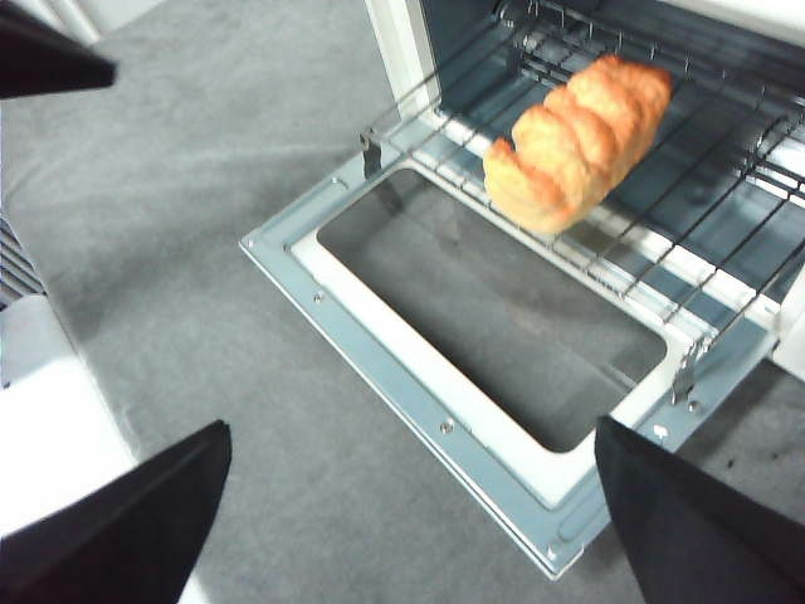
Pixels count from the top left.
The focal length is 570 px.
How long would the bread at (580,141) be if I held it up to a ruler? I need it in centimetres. 10.7 centimetres or so.
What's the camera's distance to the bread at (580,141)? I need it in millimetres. The camera is 274 millimetres from the bread at (580,141).
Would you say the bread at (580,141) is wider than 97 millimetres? nope
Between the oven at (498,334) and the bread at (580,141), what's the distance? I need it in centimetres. Estimated: 13.4 centimetres.
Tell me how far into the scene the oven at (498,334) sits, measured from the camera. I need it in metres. About 0.361 metres.
